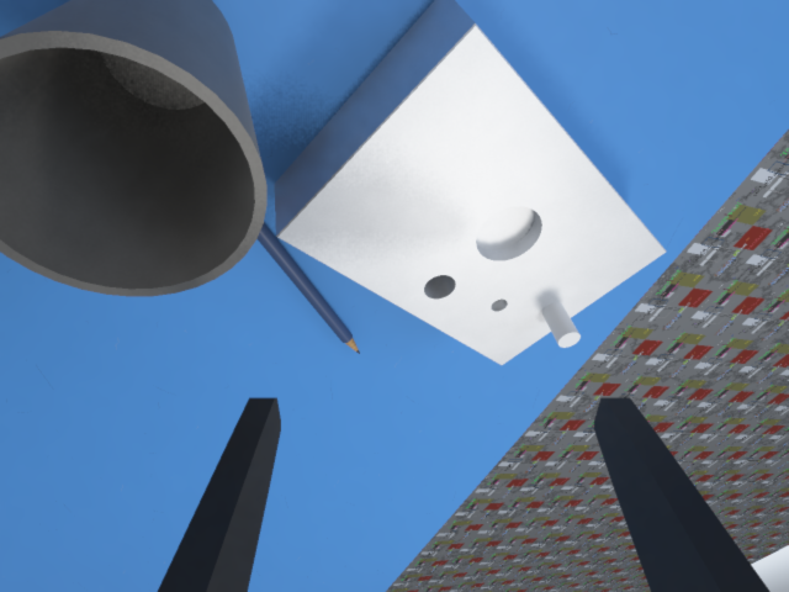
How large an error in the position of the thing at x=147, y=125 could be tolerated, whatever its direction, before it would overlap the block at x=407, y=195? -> 3.5 cm
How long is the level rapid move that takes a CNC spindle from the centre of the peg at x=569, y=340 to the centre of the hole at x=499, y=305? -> 3.2 cm
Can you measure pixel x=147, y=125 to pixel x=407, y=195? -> 10.0 cm
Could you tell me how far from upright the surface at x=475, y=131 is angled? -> 90 degrees
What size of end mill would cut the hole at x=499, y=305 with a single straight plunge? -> 0.9 cm
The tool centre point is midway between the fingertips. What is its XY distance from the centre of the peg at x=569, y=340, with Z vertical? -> 11.6 cm
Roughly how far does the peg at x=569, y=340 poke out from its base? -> 2.1 cm
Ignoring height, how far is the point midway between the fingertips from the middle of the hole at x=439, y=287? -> 5.2 cm
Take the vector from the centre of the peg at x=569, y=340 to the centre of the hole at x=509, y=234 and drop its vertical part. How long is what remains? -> 6.4 cm
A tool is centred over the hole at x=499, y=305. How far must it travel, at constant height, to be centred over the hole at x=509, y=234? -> 4.6 cm
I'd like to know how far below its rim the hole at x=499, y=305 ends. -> 0.6 cm
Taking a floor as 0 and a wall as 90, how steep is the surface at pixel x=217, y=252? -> 83 degrees
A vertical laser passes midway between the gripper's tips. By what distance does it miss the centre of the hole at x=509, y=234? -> 5.9 cm
